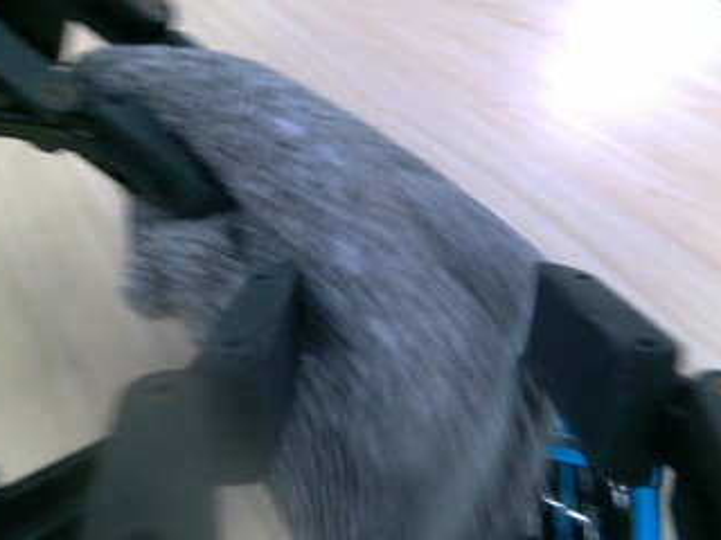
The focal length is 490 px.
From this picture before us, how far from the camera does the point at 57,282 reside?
25.2 cm

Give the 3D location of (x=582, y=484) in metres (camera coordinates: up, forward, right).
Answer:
(-0.059, 0.132, 0.061)

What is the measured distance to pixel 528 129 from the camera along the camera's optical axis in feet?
0.888

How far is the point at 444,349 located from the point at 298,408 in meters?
0.032

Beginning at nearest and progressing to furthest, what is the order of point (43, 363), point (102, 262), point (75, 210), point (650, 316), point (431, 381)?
point (431, 381), point (650, 316), point (43, 363), point (102, 262), point (75, 210)

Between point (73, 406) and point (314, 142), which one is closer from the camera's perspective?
point (314, 142)

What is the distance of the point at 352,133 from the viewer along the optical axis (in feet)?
0.413

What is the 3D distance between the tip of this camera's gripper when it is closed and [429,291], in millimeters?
6

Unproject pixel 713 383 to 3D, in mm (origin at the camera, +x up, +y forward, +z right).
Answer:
(-16, 65, 48)

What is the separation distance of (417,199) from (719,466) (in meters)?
0.080

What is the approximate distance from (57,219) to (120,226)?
41mm

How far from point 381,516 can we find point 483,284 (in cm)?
5.3

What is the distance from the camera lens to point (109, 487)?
5.0 centimetres

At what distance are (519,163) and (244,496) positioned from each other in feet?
0.673

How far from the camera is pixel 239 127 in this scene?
0.379 feet

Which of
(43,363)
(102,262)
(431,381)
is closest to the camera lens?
(431,381)

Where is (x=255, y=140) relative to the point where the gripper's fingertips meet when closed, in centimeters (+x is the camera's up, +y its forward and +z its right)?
(3.7, 0.3, -3.6)

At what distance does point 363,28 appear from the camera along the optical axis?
1.134 ft

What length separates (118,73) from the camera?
112 mm

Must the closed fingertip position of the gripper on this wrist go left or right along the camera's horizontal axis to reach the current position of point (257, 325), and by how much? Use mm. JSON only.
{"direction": "left", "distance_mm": 28}

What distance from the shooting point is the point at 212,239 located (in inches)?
4.73

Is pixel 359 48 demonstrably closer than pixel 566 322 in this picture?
No

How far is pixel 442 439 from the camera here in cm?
9.7

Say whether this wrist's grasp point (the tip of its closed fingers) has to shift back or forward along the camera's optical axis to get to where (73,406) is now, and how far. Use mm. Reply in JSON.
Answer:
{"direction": "forward", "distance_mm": 100}

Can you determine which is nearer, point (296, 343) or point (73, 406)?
point (296, 343)

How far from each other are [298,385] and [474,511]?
0.043 m

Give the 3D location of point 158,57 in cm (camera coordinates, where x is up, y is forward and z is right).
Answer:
(5.0, 11.6, -4.7)
